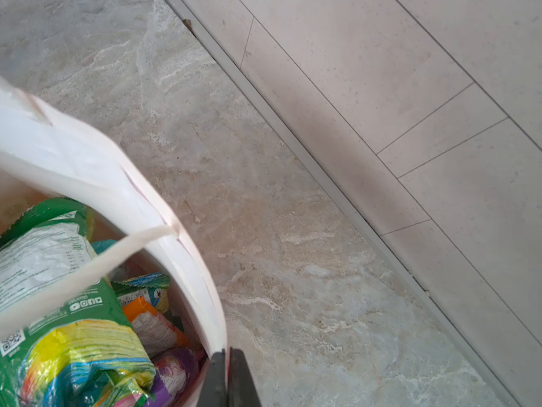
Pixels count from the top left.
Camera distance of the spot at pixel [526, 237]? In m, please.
0.299 m.
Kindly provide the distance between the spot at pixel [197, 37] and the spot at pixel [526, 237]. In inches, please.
18.8 in.
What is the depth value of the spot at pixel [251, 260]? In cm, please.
35.4 cm.
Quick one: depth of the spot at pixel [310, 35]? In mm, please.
332 mm.
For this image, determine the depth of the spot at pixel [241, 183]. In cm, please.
37.9 cm.
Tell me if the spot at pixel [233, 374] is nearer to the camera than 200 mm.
Yes.
